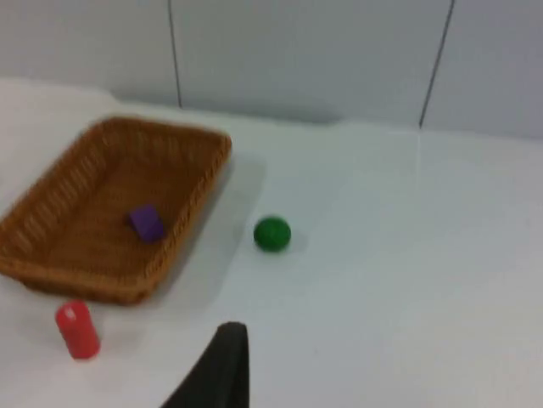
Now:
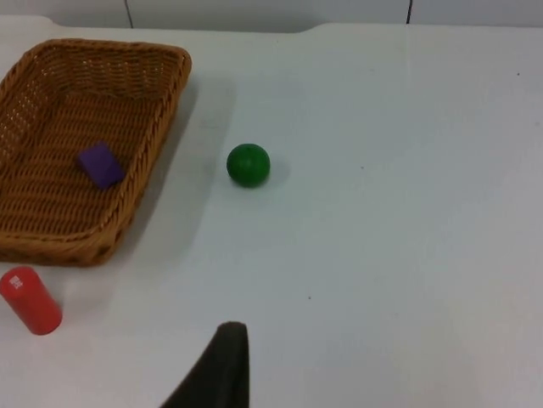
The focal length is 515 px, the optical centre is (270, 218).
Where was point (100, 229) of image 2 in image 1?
[145, 277]
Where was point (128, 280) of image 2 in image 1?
[160, 323]
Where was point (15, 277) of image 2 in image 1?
[70, 309]
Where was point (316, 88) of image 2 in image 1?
[336, 174]
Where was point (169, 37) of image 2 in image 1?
[212, 120]
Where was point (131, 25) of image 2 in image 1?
[180, 105]
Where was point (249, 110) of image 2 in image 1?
[276, 188]
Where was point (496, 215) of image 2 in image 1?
[485, 298]
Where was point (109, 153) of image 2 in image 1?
[155, 213]
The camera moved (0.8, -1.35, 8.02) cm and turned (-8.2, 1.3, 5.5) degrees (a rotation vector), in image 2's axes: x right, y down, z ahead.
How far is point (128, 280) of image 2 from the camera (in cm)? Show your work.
In image 1: (160, 323)
Lens distortion: small
Corrected for the turn = (160, 323) rotated by (8.2, -1.3, -5.5) degrees = (157, 259)
Disparity in x = 157 - 128 = 29 px
Pixels from centre = 157 - 270 = -113 px
Depth = (focal length · move right - pixels from centre · move ahead) / disparity = (515 · 0.8 - (-113) · 8.02) / 29 = (412 - (-906.26)) / 29 = 1318.26 / 29 = 45.5 cm
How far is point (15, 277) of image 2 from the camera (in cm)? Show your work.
In image 1: (70, 309)
Lens distortion: small
Corrected for the turn = (70, 309) rotated by (8.2, -1.3, -5.5) degrees = (66, 254)
Disparity in x = 66 - 15 = 51 px
Pixels from centre = 66 - 270 = -204 px
Depth = (focal length · move right - pixels from centre · move ahead) / disparity = (515 · 0.8 - (-204) · 8.02) / 51 = (412 - (-1636.08)) / 51 = 2048.08 / 51 = 40.2 cm
